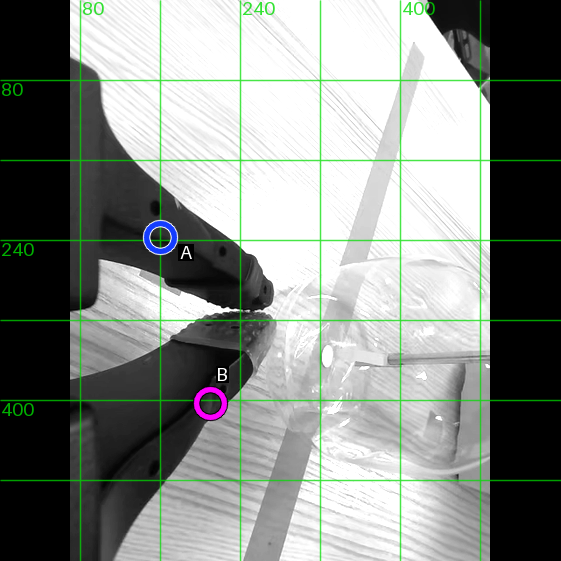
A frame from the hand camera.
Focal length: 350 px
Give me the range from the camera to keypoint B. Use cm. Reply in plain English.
Roughly 8.4 centimetres from the viewpoint.
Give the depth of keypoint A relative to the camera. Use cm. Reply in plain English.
Depth: 6.9 centimetres.
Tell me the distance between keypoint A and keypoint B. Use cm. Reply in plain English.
Estimated: 4.2 centimetres.
